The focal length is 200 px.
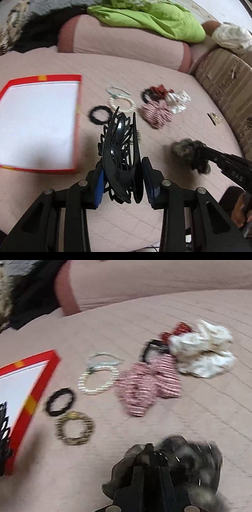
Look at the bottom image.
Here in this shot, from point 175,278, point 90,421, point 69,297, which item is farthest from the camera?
point 69,297

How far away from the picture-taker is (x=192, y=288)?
0.520 m

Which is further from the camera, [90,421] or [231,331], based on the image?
[231,331]

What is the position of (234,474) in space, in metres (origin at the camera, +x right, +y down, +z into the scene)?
(0.104, 0.083, 0.155)

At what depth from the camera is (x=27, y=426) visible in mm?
297

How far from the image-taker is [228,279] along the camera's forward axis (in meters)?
0.465

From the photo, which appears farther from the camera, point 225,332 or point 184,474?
point 225,332

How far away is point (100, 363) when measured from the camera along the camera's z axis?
1.177ft

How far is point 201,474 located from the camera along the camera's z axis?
0.110 metres

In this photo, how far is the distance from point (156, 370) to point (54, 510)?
0.702 feet

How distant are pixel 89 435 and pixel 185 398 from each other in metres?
0.134

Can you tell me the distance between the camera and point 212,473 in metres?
0.111

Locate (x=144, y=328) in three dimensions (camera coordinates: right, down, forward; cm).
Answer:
(3.6, -12.0, 39.6)

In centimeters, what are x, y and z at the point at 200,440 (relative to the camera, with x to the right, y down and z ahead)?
(8.0, 5.8, 19.4)

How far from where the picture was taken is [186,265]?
48.1 cm

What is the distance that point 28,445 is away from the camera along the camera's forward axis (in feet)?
0.893

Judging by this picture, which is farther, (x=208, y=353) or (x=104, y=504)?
(x=208, y=353)

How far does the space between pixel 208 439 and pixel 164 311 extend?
336 mm

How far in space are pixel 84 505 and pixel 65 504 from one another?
0.088 feet

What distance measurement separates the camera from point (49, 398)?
0.325 m

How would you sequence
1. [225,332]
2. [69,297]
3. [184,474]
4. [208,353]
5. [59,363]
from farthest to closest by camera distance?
[69,297], [59,363], [208,353], [225,332], [184,474]

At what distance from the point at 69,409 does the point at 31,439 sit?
8.0 cm

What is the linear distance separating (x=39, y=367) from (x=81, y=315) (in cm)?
26.1
